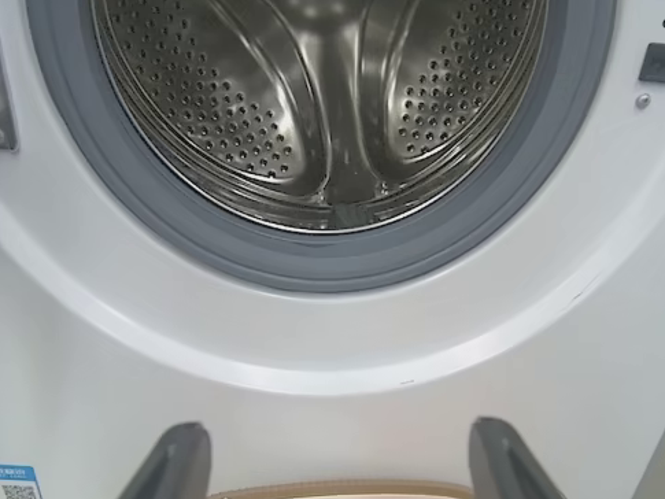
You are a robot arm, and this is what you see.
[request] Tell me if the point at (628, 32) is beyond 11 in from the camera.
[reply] yes
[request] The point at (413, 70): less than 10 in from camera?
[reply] no
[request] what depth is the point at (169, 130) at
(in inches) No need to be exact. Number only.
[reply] 19
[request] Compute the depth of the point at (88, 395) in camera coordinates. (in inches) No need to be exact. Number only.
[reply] 20
